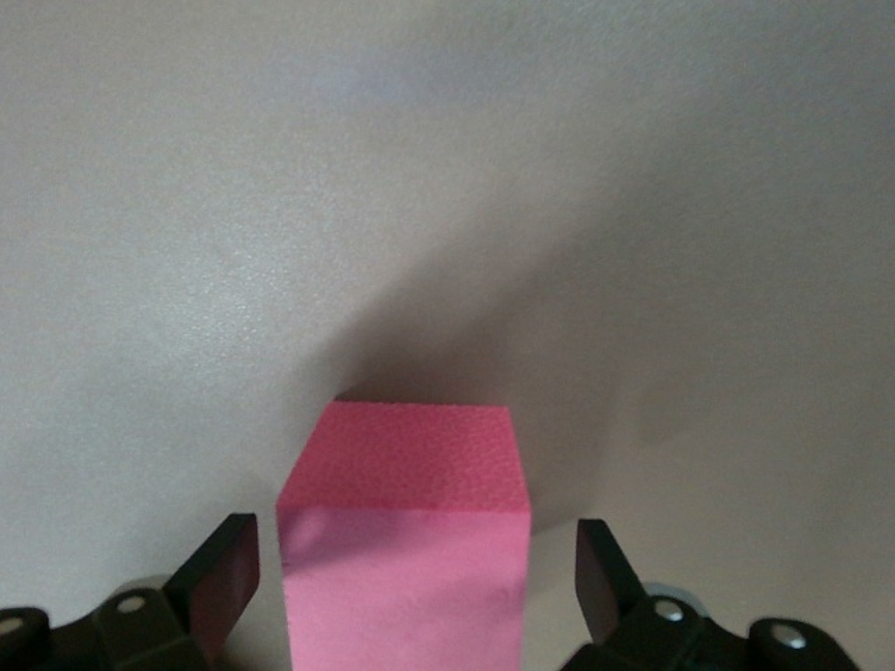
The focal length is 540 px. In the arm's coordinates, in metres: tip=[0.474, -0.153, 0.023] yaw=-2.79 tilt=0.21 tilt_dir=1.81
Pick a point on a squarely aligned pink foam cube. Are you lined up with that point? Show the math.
Squarely aligned pink foam cube: at (407, 463)
Going straight down, the gripper lands at: (417, 546)
Offset right in the image: about -0.002 m
Offset up in the image: about 0.034 m
Image right, in the arm's axes = (cos(yaw), sin(yaw)) = (cos(-2.79), sin(-2.79)) = (-0.939, -0.344)
Image up, in the arm's axes = (-sin(yaw), cos(yaw)) = (0.344, -0.939)
Move = offset right * image right + offset up * image up = -0.002 * (-0.939, -0.344) + 0.034 * (0.344, -0.939) = (0.014, -0.031) m
Target = tip + move = (0.474, -0.153) + (0.014, -0.031) = (0.488, -0.184) m
Length of the move = sqrt(0.014^2 + (-0.031)^2) = 0.034 m
Lined up (within 0.02 m)? 0.034 >= 0.02, so no
